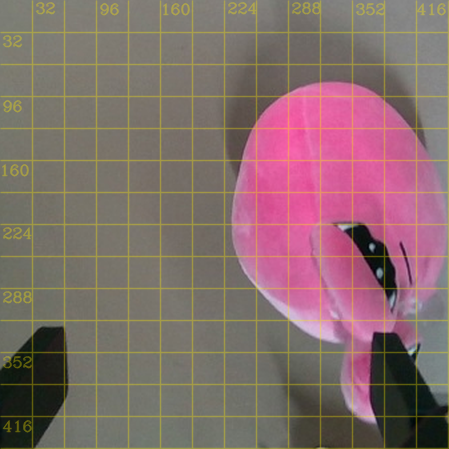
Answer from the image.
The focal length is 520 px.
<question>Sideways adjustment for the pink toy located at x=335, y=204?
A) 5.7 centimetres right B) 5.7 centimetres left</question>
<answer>A)</answer>
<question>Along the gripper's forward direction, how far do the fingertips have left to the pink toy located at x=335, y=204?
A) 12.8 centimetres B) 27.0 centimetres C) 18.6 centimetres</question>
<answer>A)</answer>
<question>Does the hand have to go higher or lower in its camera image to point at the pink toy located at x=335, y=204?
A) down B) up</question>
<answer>B)</answer>
